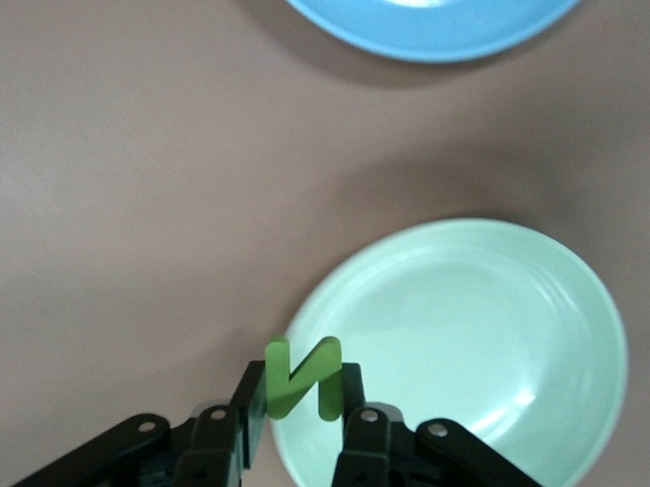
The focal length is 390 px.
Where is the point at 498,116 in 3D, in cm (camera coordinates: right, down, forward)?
(9.1, -7.0, 20.9)

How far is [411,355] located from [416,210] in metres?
0.085

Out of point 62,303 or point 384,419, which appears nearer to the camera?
point 384,419

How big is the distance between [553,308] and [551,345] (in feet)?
0.081

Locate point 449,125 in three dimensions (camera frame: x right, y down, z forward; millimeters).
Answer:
(64, -65, 208)

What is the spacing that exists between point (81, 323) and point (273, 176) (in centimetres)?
13.1

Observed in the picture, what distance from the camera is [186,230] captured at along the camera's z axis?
0.207 m

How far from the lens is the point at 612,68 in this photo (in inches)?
8.25

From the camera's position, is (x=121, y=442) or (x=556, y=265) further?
(x=556, y=265)

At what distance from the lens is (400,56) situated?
174 mm

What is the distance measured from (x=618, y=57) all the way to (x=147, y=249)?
270mm

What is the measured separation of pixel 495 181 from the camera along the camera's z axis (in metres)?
0.217

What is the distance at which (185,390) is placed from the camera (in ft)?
0.742

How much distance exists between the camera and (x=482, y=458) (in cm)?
9.8

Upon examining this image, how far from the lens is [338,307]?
21.3cm

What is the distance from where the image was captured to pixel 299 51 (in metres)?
0.193

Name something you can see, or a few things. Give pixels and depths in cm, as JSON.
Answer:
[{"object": "mint green plate", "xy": [489, 334], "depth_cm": 23.2}]

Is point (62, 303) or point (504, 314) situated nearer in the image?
point (62, 303)
